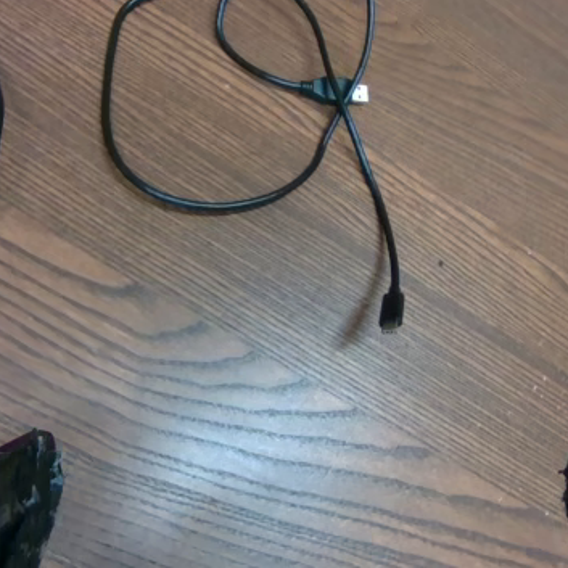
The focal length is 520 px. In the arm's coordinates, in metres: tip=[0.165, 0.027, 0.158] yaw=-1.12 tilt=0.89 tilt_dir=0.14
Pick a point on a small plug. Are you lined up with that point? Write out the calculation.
Small plug: pixel (393, 303)
Where the gripper would land if lowered straight down: (189, 475)
Gap right in the picture ≈ 0.094 m
Gap up in the picture ≈ 0.087 m
Picture right, in the arm's axes = (cos(yaw), sin(yaw)) = (cos(-1.12), sin(-1.12)) = (0.436, -0.900)
Picture up, in the arm's axes = (-sin(yaw), cos(yaw)) = (0.900, 0.436)
Move = gap right × picture right + gap up × picture up = 0.094 × (0.436, -0.900) + 0.087 × (0.900, 0.436) = (0.119, -0.047) m
Goal = tip + move = (0.165, 0.027) + (0.119, -0.047) = (0.284, -0.020) m
Length of the move = √(0.119² + (-0.047)²) = 0.128 m
Lined up (within 0.02 m)? 0.128 ≥ 0.02, so no
